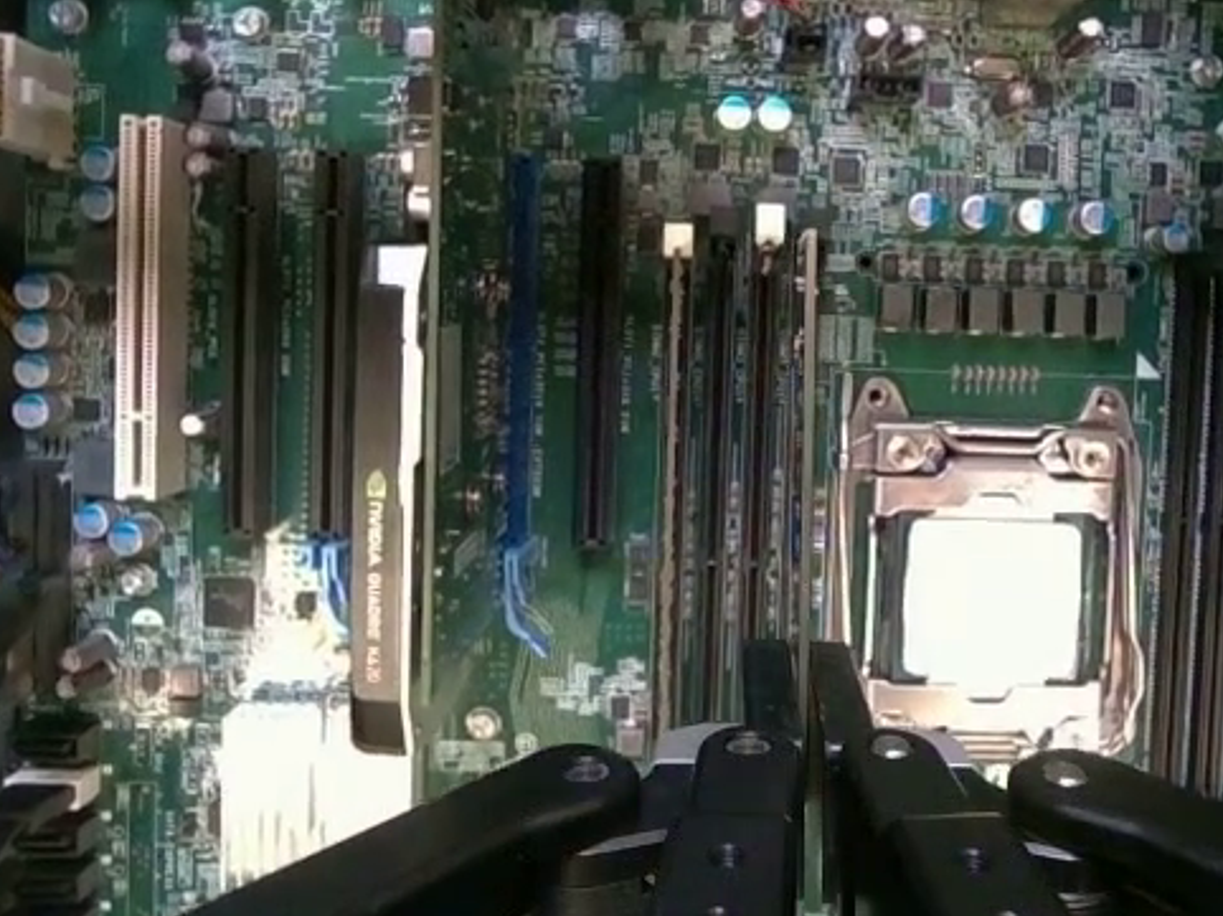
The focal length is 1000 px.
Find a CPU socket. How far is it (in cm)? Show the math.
Pixel: (990, 534)
Opposite edges: (830, 572), (1137, 572)
Span in pixels = 1137 − 830 = 307 px
Actual span ≈ 7.5 cm
Distance = focal length × actual span ÷ span in pixels = 1000 × 7.5 ÷ 307 = 24.4 cm
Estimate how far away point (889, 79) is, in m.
0.23
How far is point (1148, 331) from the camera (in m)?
0.24
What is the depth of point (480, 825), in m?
0.09
